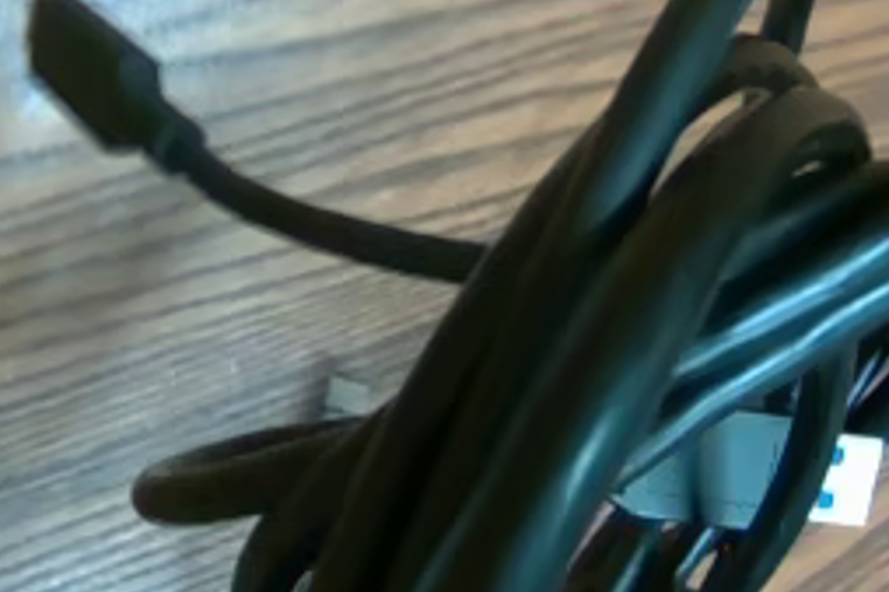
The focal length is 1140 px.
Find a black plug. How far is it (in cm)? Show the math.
Location: (99, 75)
Endpoints: (33, 7), (179, 153)
Size in the image = sqrt((179 - 33)^2 + (153 - 7)^2) = 206 px
Real size: about 3.9 cm
Depth = focal length * real size / size in the image = 1140 * 3.9 / 206 = 21.6 cm
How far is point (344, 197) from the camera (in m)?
0.24
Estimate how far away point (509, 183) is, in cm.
25.4
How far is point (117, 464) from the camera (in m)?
0.23
